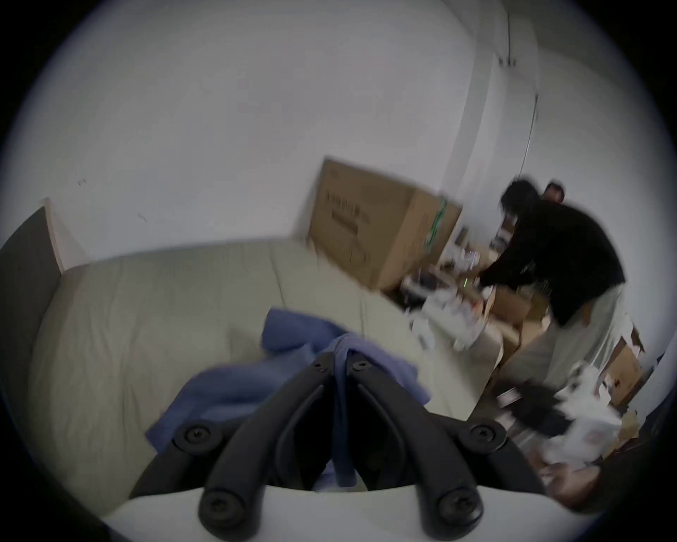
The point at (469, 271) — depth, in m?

1.066 metres

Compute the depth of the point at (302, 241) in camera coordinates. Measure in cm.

111.4 centimetres

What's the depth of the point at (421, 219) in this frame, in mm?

751 millimetres

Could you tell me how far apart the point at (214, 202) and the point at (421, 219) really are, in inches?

36.3 inches

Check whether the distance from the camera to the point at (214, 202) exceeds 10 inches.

yes

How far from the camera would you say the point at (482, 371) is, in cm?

58.2 centimetres

